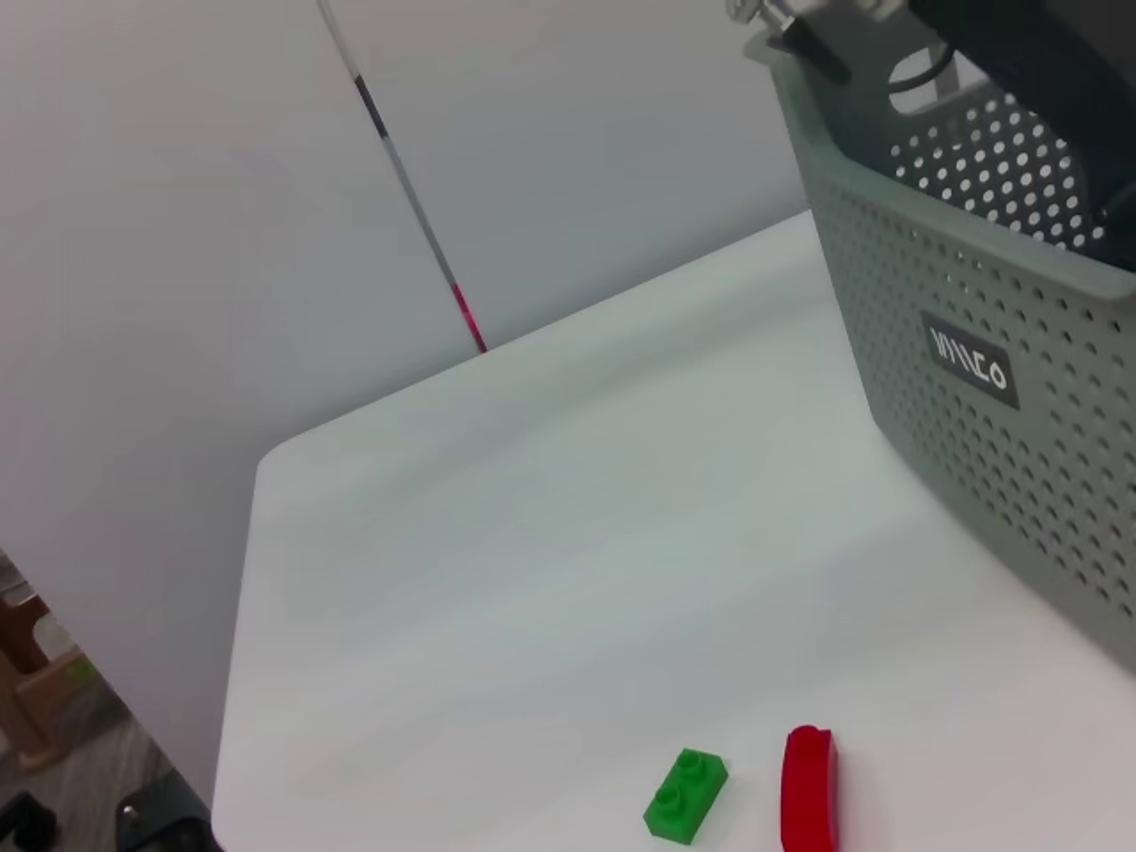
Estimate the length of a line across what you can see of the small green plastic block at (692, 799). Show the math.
Real size ≈ 1.7 cm
Endpoints: (663, 783), (708, 808)
Size in pixels = √((708 - 663)² + (808 - 783)²) = 51 px
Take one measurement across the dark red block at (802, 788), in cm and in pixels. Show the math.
Real size ≈ 1.7 cm
Endpoints: (781, 788), (836, 788)
Size in pixels = 836 - 781 = 55 px
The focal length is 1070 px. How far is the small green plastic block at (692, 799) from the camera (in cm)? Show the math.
Depth = focal length · real size / size in pixels = 1070 · 1.7 / 51 = 35.7 cm
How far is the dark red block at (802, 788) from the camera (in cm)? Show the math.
Depth = focal length · real size / size in pixels = 1070 · 1.7 / 55 = 33.1 cm
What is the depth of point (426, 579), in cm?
56.7
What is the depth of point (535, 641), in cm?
48.8
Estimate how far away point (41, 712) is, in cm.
202.0
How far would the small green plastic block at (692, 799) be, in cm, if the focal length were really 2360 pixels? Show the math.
Depth = focal length · real size / size in pixels = 2360 · 1.7 / 51 = 78.7 cm
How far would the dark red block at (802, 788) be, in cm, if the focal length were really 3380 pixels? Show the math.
Depth = focal length · real size / size in pixels = 3380 · 1.7 / 55 = 104.5 cm
